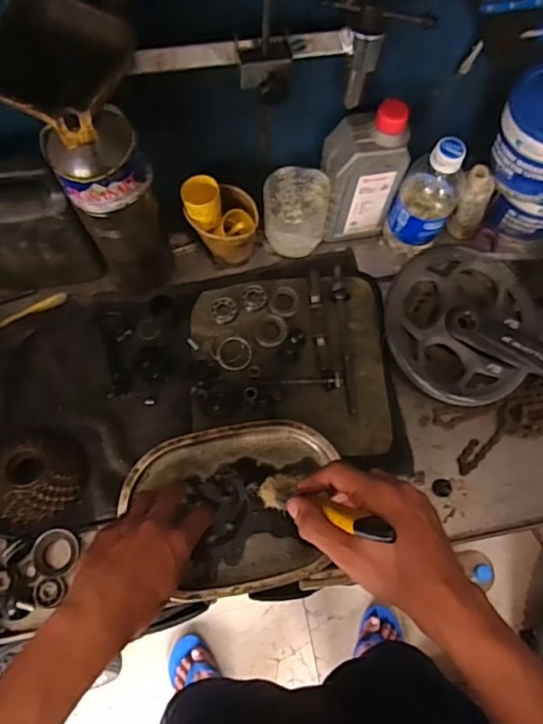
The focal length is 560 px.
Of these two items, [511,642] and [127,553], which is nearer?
[511,642]

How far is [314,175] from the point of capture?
0.614m

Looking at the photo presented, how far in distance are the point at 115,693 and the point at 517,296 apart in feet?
3.868

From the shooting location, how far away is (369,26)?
463 millimetres

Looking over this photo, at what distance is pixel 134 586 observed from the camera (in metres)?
0.424

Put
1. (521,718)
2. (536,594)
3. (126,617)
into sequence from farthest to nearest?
(536,594) → (126,617) → (521,718)

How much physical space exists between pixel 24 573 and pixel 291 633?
89.7 cm

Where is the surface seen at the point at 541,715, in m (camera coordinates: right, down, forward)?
(0.172, 0.225, 0.355)

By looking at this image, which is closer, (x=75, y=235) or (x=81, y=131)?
(x=81, y=131)

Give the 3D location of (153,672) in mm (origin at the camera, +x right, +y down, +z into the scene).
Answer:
(-264, 693, 1250)

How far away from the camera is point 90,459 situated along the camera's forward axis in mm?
585

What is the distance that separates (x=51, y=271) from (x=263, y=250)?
0.793 ft

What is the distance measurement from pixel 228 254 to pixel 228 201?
6.3cm

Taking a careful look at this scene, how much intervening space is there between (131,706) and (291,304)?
3.500ft

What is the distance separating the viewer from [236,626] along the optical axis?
129.0 cm

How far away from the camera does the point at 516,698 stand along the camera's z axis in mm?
362

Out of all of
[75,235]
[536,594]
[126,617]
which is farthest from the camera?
[536,594]

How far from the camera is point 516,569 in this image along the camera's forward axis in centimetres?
133.9

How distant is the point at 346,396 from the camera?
0.616 meters

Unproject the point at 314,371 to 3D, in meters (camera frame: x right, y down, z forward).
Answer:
(0.048, 0.011, 0.623)

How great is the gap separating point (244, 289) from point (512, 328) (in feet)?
0.997

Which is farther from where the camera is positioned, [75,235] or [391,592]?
[75,235]

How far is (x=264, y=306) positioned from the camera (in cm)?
64.1
